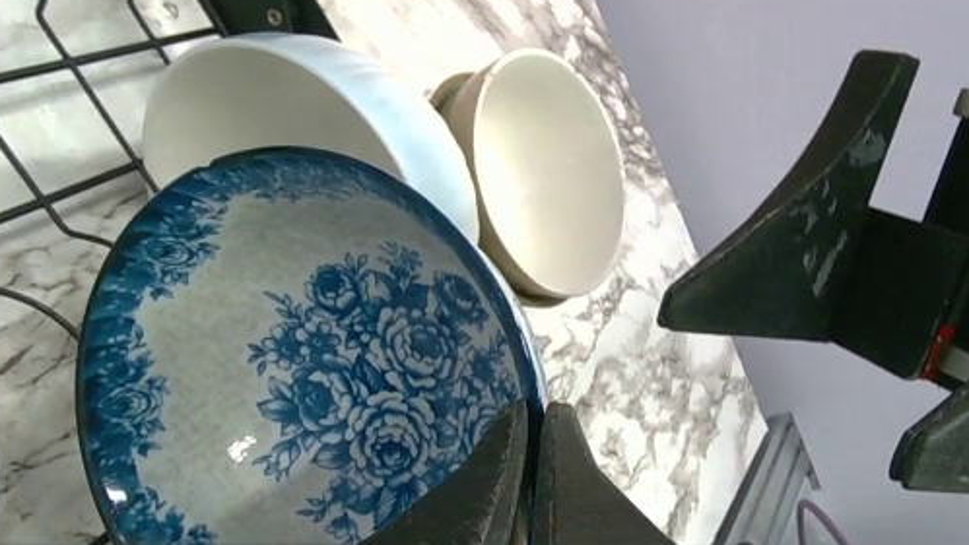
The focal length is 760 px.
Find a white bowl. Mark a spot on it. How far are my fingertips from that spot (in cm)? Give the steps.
Where the fingertips would meet: pixel (538, 420), depth ~ 14.9 cm
White bowl: pixel (259, 90), depth ~ 21.6 cm
Ahead = object depth - fingertip depth = 21.6 - 14.9 = 6.7 cm
Right of the fingertips ~ -8.3 cm
Down from the fingertips ~ -8.6 cm
Straight-line distance = sqrt(ahead**2 + right**2 + down**2) = sqrt(6.7**2 + (-8.3)**2 + (-8.6)**2) = 13.7 cm
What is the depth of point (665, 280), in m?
0.652
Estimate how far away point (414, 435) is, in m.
0.177
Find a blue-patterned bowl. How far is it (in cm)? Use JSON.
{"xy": [301, 348], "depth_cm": 18.2}
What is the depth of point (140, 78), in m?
0.289
